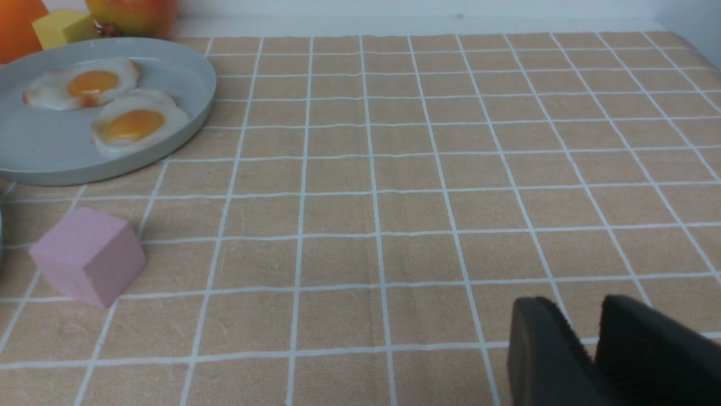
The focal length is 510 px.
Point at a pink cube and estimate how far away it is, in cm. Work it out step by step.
Location: (87, 255)
Opposite edges: (56, 289), (129, 222)
Size in the image = sqrt((129 - 56)**2 + (289 - 222)**2) = 99 px
Physical size ~ 5.2 cm
Depth = focal length * physical size / size in the image = 510 * 5.2 / 99 = 26.8 cm
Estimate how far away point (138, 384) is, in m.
0.24
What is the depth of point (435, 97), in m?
0.43
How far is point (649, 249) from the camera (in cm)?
30.6
